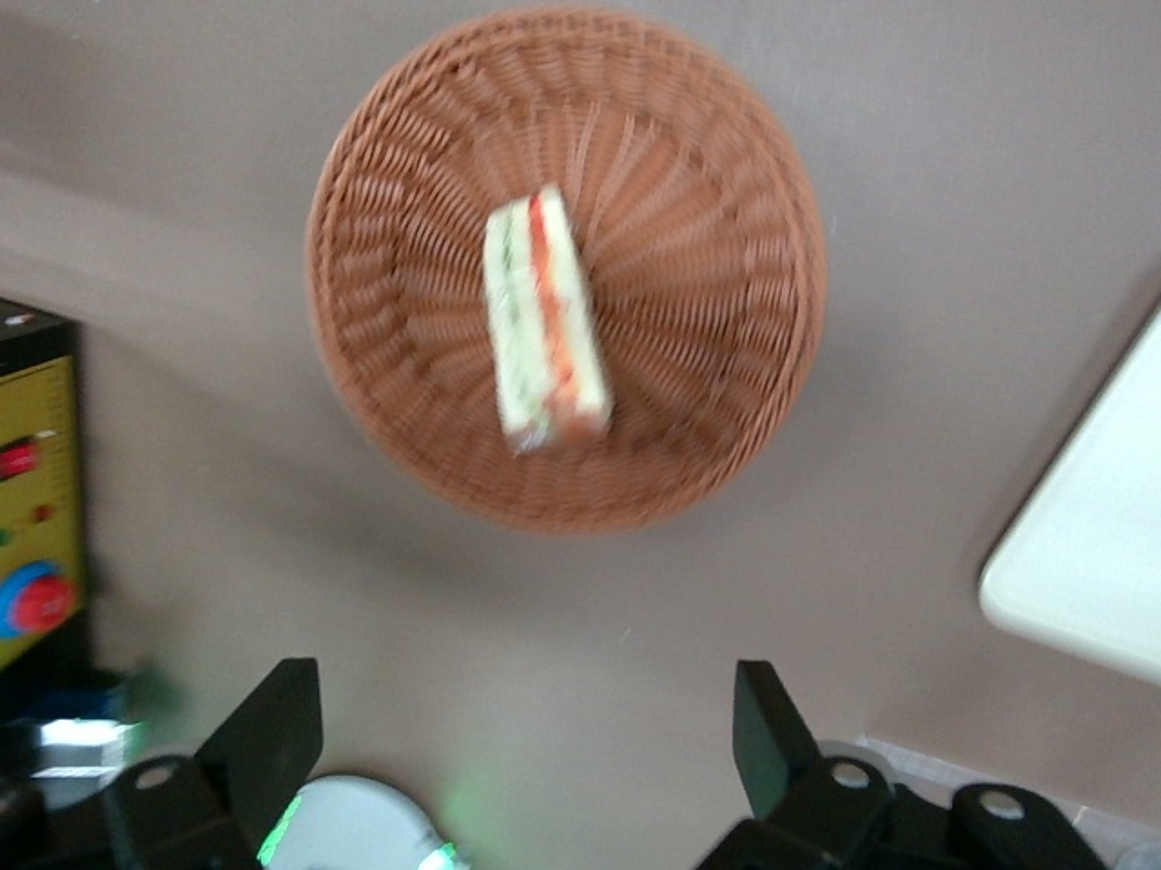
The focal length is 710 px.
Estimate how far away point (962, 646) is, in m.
0.51
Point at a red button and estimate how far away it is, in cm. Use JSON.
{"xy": [44, 604], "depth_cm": 51.4}
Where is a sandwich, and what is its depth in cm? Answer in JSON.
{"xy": [546, 318], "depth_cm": 36.1}
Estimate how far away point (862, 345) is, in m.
0.43
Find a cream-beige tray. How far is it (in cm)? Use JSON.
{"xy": [1089, 526], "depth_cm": 45.8}
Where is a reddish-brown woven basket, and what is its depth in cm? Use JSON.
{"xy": [365, 218], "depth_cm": 41.2}
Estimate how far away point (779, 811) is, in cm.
9.6
